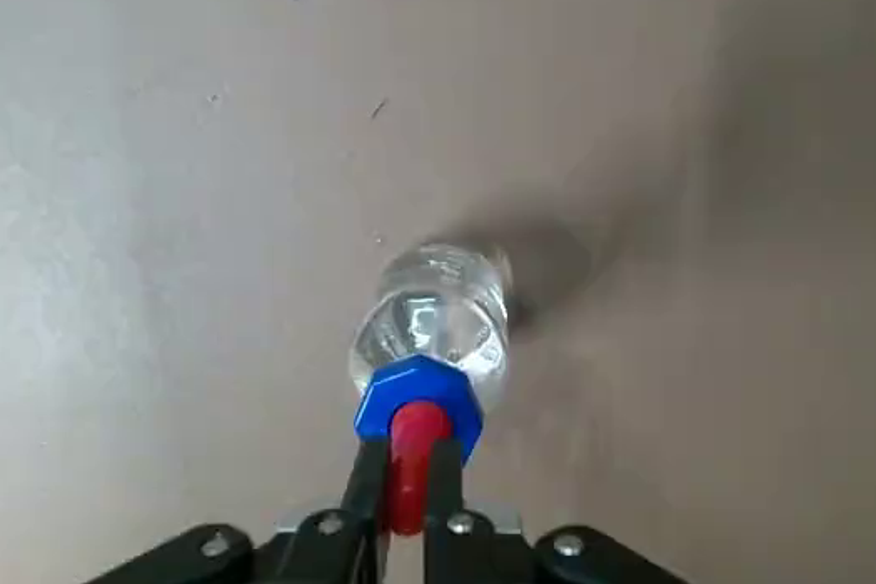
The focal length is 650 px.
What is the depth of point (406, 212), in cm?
27.3
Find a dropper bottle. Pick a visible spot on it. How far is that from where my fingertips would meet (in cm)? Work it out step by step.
Where the fingertips would meet: pixel (413, 471), depth ≈ 15.6 cm
Dropper bottle: pixel (429, 327), depth ≈ 21.2 cm
Forward = object depth - fingertip depth = 21.2 - 15.6 = 5.6 cm
Right of the fingertips ≈ 0.2 cm
Down from the fingertips ≈ -2.7 cm
Distance = √(forward² + right² + down²) = √(5.6² + 0.2² + (-2.7)²) = 6.2 cm
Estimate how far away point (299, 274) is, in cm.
28.2
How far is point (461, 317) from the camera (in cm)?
22.0
